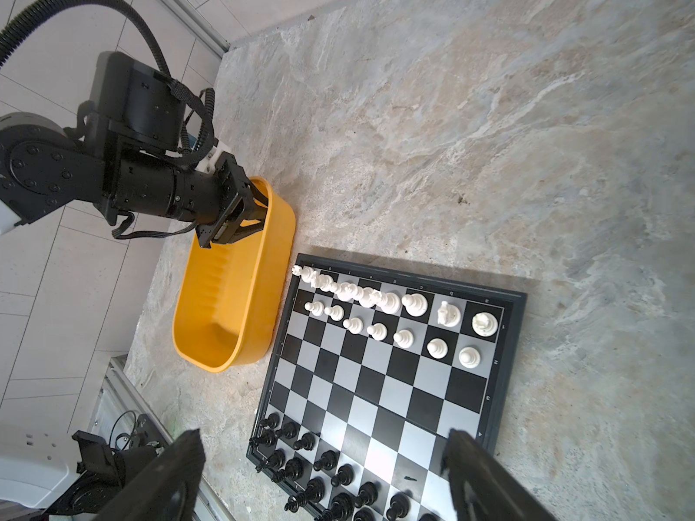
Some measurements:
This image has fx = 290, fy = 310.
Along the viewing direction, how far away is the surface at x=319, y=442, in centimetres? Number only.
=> 29.9
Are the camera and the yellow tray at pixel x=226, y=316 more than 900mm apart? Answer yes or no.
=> No.
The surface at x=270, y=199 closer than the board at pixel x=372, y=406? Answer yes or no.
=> No.
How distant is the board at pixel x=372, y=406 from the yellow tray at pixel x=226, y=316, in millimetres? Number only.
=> 283
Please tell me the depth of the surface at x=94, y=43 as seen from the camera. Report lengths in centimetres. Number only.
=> 54.0
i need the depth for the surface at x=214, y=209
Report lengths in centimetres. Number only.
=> 33.5
